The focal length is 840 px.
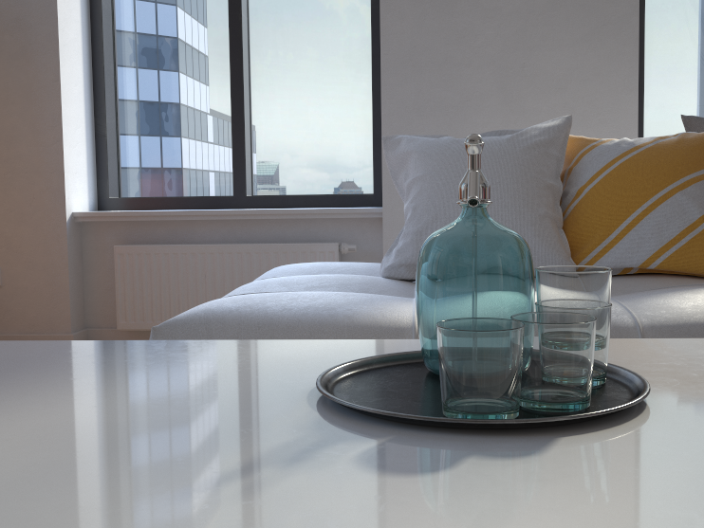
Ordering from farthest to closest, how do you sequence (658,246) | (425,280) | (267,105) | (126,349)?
(267,105), (658,246), (126,349), (425,280)

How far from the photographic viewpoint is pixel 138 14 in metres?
3.85

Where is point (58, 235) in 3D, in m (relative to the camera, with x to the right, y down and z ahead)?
(-1.21, -0.12, 3.48)

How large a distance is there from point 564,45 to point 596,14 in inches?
6.5

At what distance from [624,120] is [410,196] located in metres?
1.38

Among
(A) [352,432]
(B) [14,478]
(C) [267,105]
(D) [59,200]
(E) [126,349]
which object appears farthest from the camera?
(C) [267,105]

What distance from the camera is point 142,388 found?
0.89 metres

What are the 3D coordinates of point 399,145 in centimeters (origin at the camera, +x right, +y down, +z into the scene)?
(14, -34, 242)

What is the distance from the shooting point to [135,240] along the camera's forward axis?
3.61 metres

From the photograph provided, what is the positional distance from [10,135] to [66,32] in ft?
1.58

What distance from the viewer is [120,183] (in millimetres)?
3917

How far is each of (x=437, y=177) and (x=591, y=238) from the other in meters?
0.43

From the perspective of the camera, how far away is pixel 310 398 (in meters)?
0.83

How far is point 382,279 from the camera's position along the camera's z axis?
2.16 metres

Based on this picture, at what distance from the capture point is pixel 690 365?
96 centimetres

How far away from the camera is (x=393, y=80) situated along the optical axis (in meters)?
3.32

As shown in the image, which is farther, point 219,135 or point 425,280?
point 219,135

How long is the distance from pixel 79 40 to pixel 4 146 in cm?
56

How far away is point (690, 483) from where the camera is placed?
566mm

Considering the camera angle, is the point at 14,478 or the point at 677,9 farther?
the point at 677,9

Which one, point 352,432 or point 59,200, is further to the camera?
point 59,200

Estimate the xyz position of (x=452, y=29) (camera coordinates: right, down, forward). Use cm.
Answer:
(39, -92, 329)

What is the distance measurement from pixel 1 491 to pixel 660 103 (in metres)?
3.61
